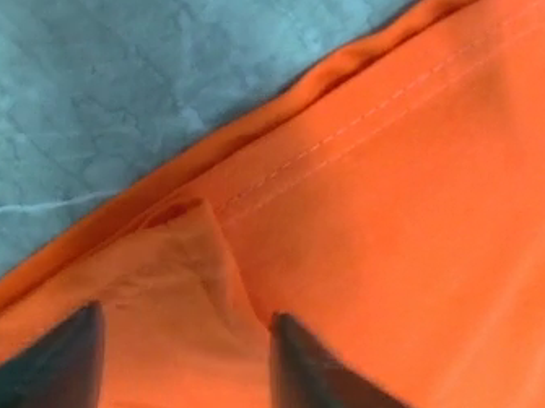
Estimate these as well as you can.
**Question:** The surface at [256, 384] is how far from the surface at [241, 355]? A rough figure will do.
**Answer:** Around 0.02 m.

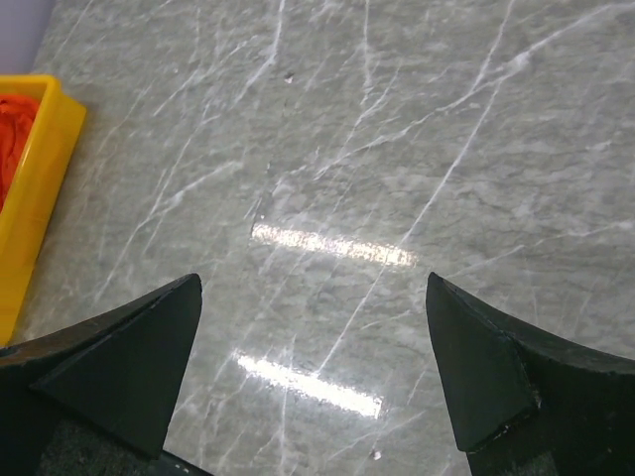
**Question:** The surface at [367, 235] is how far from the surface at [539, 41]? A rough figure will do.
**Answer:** Around 0.23 m.

